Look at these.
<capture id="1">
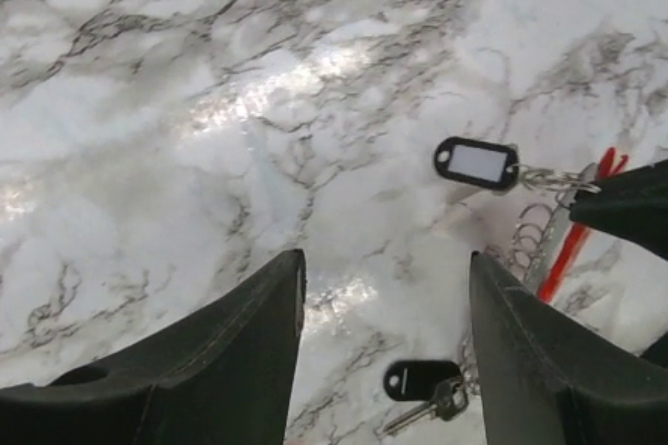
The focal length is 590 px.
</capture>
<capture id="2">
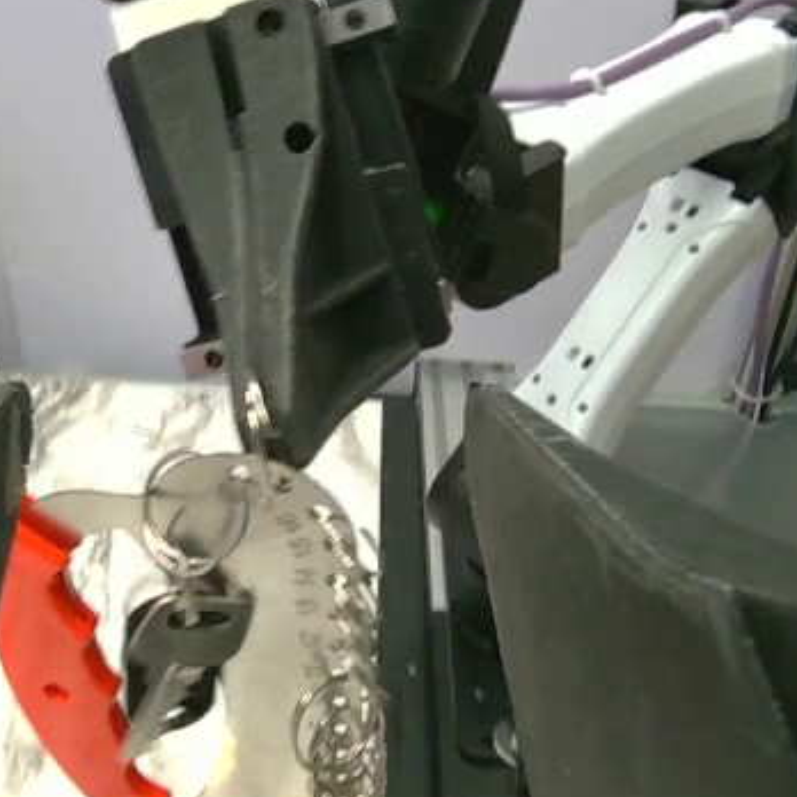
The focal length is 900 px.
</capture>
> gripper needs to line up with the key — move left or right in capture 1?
right
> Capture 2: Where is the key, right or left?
left
